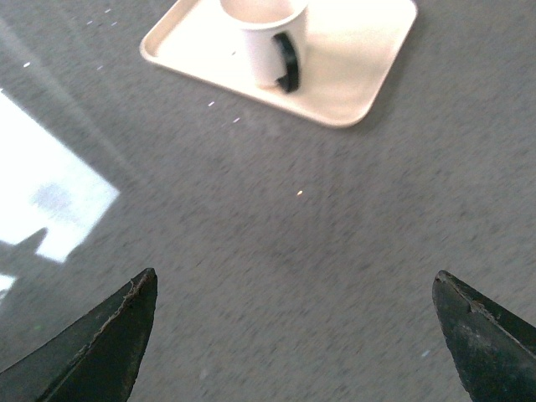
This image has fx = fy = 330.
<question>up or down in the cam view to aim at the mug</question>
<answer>up</answer>
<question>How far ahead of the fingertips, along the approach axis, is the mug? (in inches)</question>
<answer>approximately 10.7 in</answer>
